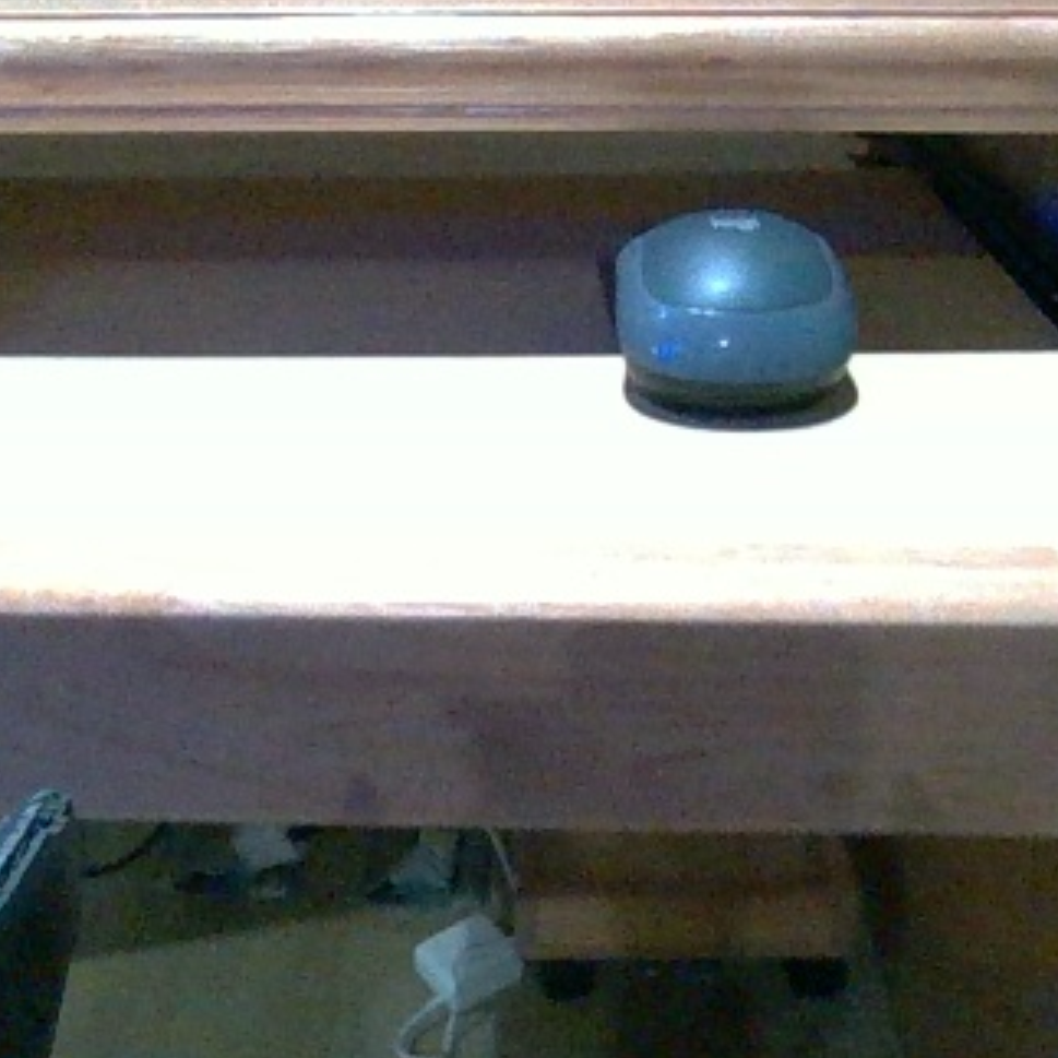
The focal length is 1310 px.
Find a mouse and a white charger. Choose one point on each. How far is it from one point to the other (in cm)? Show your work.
Mouse: pixel (738, 309), depth ≈ 28.8 cm
White charger: pixel (466, 961), depth ≈ 101.2 cm
Gap in the image plane ≈ 37.8 cm
Depth gap = 101.2 - 28.8 = 72.4 cm
Distance = sqrt(gap in the image plane^2 + depth gap^2) = sqrt(37.8^2 + 72.4^2) = 81.7 cm
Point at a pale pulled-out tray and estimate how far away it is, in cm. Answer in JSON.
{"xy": [103, 453], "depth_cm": 29.1}
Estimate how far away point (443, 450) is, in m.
0.286
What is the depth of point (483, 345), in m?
0.333
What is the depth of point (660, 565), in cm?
19.8
